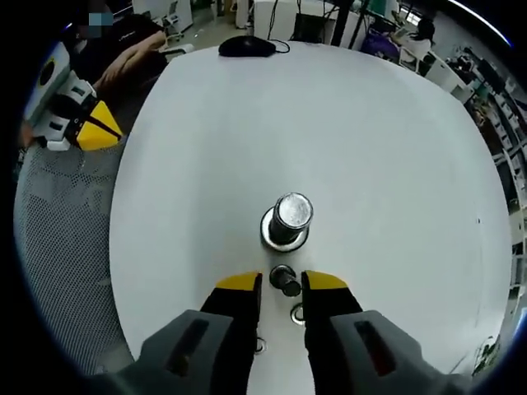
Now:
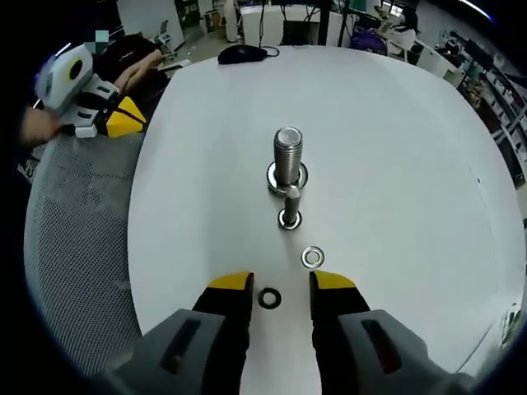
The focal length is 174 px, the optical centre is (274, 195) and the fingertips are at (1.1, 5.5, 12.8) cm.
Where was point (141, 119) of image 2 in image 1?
[116, 131]
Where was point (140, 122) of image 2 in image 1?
[115, 134]
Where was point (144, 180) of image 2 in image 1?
[128, 182]
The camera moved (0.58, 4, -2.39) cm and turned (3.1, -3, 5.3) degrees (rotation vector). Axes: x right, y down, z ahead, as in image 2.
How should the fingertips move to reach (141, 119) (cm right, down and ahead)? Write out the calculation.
Same point in image 1: (116, 131)
Lens distortion: too large to triangulate
Depth by eye ≈ 14.9 cm
Right of the camera ≈ -16.0 cm
Down from the camera ≈ -9.1 cm
Offset = (right, down, depth) - fingertips = (-16.0, -9.1, 14.9) - (1.1, 5.5, 12.8) = (-17.1, -14.6, 2.1) cm
Between the fingers? no
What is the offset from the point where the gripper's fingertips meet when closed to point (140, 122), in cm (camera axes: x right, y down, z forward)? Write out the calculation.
Same point in image 1: (115, 134)
Lens distortion: too large to triangulate
Depth by eye ≈ 14.8 cm
Right of the camera ≈ -16.0 cm
Down from the camera ≈ -8.7 cm
Offset = (right, down, depth) - fingertips = (-16.0, -8.7, 14.8) - (1.1, 5.5, 12.8) = (-17.1, -14.2, 2.0) cm
Between the fingers? no
